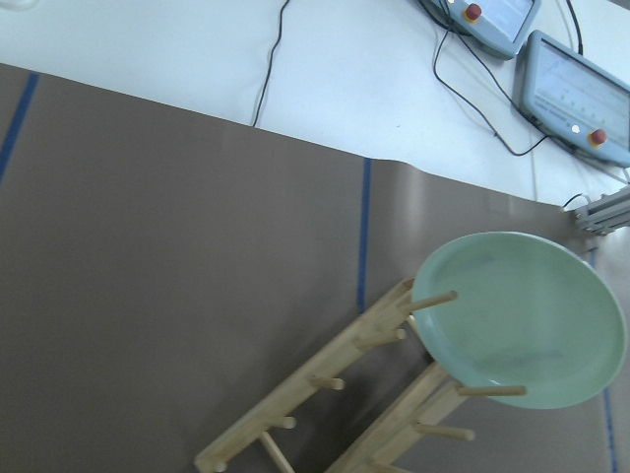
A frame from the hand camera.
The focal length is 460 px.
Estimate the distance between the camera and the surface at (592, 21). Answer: Depth: 1.080 metres.
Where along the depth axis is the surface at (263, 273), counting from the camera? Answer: Estimated at 0.514 metres.
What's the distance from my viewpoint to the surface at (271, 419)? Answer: I'd estimate 0.449 metres.
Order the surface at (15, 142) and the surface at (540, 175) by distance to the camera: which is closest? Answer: Looks like the surface at (15, 142).
